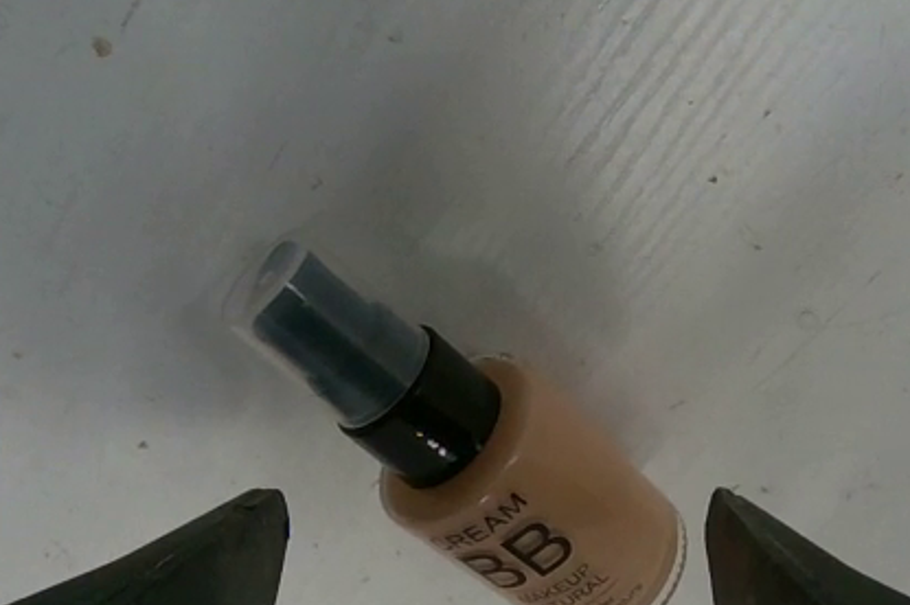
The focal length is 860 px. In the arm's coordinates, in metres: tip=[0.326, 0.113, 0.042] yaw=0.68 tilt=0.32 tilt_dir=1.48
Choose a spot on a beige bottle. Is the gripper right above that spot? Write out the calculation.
Beige bottle: at (496, 472)
Going straight down, the gripper lands at: (493, 505)
Gap right in the image ≈ -0.001 m
Gap up in the image ≈ 0.012 m
Image right, in the arm's axes = (cos(yaw), sin(yaw)) = (cos(0.68), sin(0.68)) = (0.778, 0.629)
Image up, in the arm's axes = (-sin(yaw), cos(yaw)) = (-0.629, 0.778)
Move = gap right × image right + gap up × image up = -0.001 × (0.778, 0.629) + 0.012 × (-0.629, 0.778) = (-0.008, 0.009) m
Goal = tip + move = (0.326, 0.113) + (-0.008, 0.009) = (0.318, 0.122) m
Distance to move = √((-0.008)² + 0.009²) = 0.012 m
Lined up (within 0.02 m)? 0.012 < 0.02, so yes
